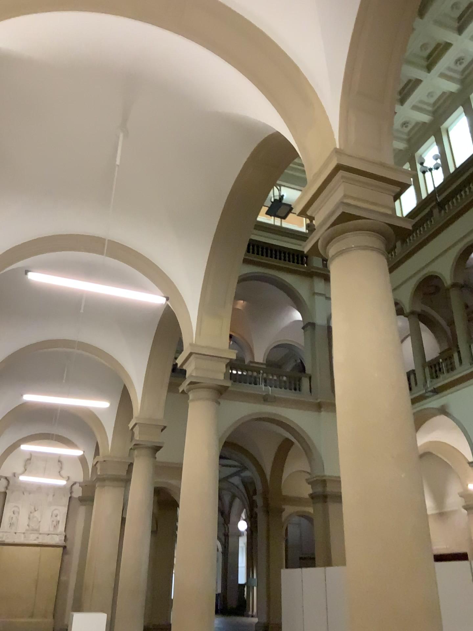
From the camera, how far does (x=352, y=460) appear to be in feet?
11.3

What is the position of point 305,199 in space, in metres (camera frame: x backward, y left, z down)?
(-4.56, -0.59, -0.99)

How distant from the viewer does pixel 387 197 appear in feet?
14.4

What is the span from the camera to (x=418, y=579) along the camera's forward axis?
3041 mm

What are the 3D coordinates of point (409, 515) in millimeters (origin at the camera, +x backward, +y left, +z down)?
(-3225, -1047, 1229)

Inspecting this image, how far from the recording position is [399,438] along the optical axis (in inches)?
136

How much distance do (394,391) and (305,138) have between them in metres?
2.33

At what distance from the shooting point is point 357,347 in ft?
12.3

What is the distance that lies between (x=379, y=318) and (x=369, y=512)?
53.6 inches

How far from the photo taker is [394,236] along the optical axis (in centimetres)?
439

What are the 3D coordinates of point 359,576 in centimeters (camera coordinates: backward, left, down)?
(-312, -72, 156)

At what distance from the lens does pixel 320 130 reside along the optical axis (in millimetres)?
4594

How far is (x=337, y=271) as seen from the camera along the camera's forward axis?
4.19 m

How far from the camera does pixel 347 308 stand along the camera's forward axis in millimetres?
3959
